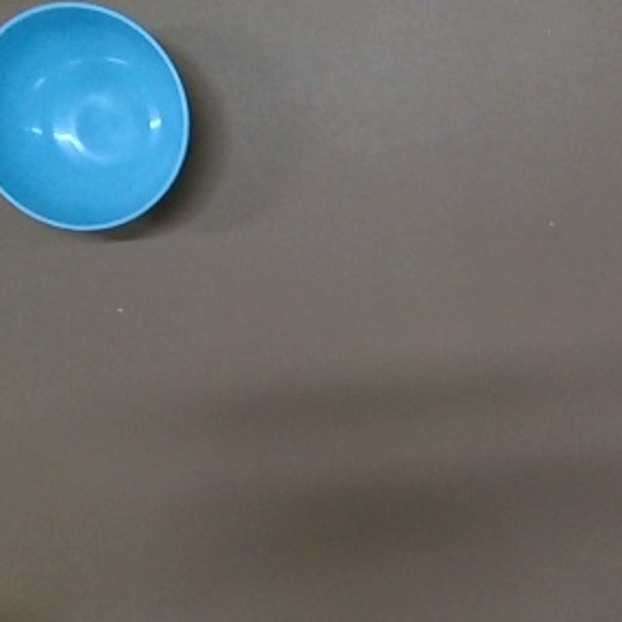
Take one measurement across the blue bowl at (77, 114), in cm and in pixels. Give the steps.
True span: about 13.6 cm
Opposite edges: (77, 3), (77, 229)
Apparent span = 229 - 3 = 226 px
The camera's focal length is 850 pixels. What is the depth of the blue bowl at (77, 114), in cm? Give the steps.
Distance from the camera = focal length * true span / apparent span = 850 * 13.6 / 226 = 51.2 cm
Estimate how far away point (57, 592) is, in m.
0.62
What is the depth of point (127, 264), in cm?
57.5
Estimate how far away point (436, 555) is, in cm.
61.5
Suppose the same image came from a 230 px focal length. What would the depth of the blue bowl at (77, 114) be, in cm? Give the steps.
Distance from the camera = focal length * true span / apparent span = 230 * 13.6 / 226 = 13.8 cm
